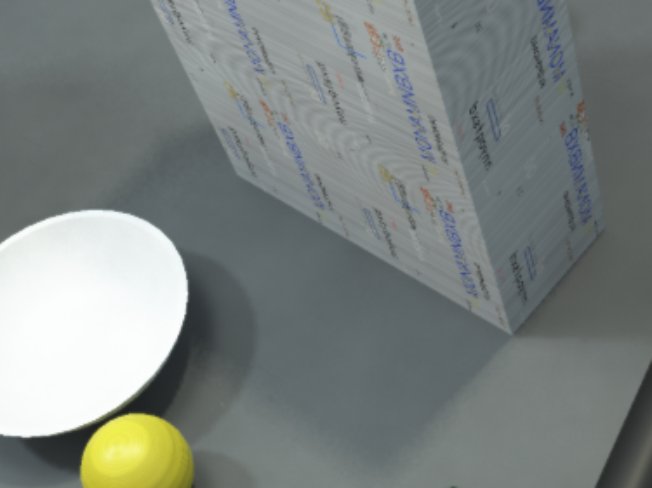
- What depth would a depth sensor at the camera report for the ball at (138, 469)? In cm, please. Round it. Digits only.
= 49
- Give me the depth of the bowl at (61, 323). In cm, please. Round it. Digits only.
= 58
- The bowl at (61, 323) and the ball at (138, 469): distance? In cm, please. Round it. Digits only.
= 11
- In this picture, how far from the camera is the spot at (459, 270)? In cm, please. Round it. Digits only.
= 51
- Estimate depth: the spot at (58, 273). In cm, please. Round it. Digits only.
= 58
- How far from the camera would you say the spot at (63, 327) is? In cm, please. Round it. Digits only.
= 57
